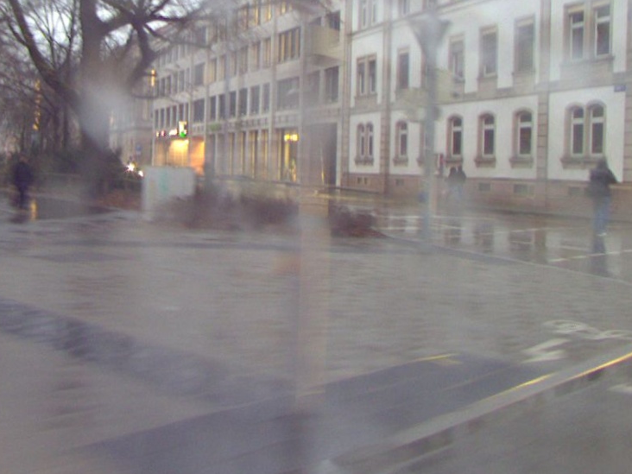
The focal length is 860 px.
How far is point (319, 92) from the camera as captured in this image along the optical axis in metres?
58.3

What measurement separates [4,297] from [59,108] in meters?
40.6

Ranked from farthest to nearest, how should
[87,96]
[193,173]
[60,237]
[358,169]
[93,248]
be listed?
[358,169]
[87,96]
[193,173]
[60,237]
[93,248]

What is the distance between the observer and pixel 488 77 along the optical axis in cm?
4108

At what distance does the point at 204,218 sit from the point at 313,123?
40.5 meters

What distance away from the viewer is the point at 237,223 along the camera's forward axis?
1867 centimetres

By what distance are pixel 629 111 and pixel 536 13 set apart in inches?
274

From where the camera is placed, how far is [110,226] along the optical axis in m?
17.8

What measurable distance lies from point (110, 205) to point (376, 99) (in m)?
25.6

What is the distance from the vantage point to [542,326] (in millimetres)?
9077

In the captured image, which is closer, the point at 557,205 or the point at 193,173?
the point at 193,173

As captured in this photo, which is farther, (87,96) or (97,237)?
(87,96)

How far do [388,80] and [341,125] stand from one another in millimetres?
6192

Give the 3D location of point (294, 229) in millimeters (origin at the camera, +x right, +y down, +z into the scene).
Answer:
(-498, -170, 18394)

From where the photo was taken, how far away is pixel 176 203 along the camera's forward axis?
2100 cm

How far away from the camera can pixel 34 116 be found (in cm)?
6068

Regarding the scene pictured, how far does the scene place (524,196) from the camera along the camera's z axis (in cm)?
3899

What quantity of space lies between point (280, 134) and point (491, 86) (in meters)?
26.3

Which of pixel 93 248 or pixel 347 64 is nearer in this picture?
pixel 93 248

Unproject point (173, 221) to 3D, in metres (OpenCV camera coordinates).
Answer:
(-3.35, -0.34, 19.87)

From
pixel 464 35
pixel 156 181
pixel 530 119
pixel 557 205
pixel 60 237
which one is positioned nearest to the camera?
pixel 60 237

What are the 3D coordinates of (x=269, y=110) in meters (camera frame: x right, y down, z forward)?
(-3.64, -9.42, 66.05)

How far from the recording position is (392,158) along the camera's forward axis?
4924 cm
